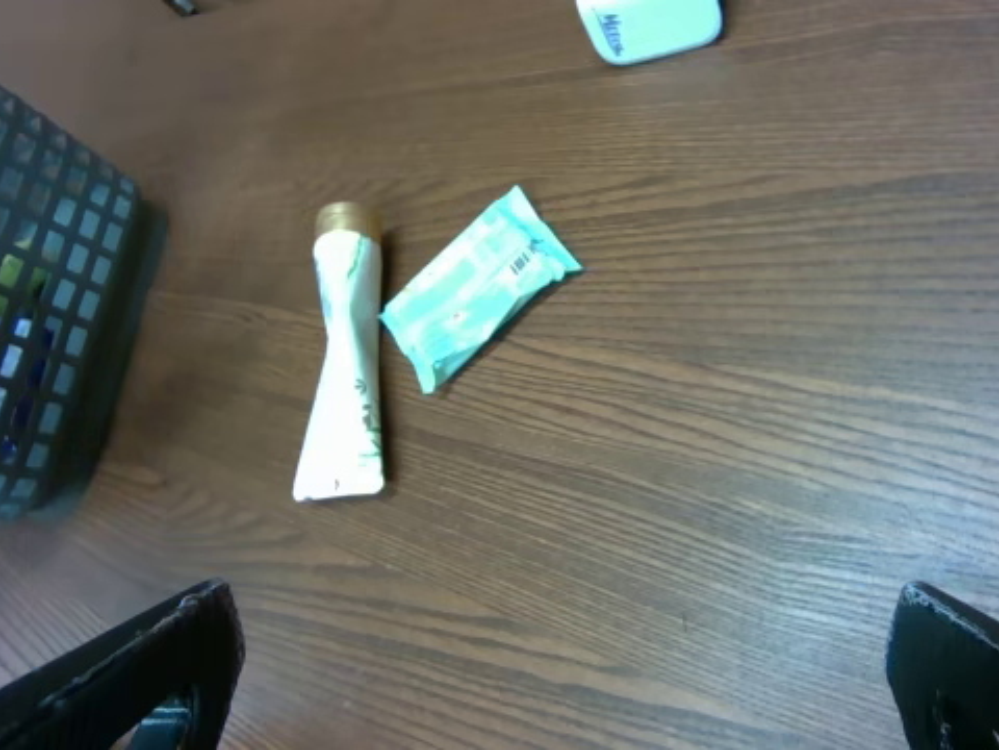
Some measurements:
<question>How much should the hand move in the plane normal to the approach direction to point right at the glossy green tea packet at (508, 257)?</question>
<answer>0.036 m to the left, then 0.044 m down</answer>
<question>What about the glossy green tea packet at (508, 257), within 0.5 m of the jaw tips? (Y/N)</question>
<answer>Y</answer>
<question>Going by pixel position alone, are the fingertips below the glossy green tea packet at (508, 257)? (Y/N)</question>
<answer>Y</answer>
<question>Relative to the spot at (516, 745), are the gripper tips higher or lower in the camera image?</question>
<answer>higher</answer>
